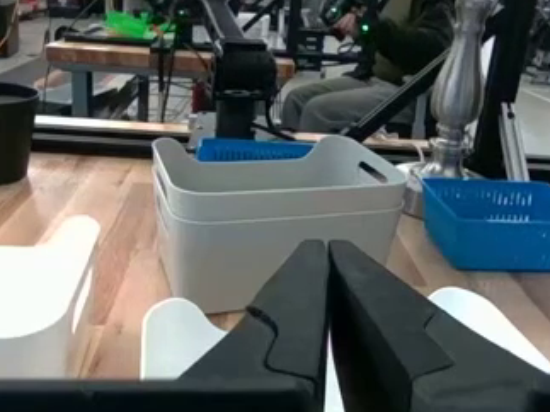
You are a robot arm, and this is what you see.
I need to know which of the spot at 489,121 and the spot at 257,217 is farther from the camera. It would be the spot at 489,121.
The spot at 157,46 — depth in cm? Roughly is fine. About 174cm from the camera.
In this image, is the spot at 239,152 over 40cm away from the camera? yes
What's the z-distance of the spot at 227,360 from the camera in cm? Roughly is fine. It's about 6cm away.
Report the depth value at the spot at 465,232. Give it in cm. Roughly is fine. Looks like 52cm.
